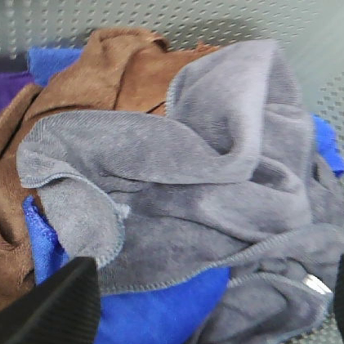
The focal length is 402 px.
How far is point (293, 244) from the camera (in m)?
0.301
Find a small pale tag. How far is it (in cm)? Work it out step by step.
Pixel: (316, 284)
Endpoints: (305, 277), (327, 293)
Apparent size = √((327 − 305)² + (293 − 277)²) = 27 px
Physical size ≈ 2.1 cm
Distance from the camera = focal length × physical size ÷ apparent size = 402 × 2.1 ÷ 27 = 31.3 cm
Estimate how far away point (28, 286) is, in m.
0.236
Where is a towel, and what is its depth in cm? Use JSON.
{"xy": [202, 188], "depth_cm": 27.1}
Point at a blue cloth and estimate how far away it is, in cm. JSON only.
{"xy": [154, 319], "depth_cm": 25.6}
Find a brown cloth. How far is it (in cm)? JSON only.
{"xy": [96, 74], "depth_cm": 28.0}
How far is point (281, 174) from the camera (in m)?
0.292
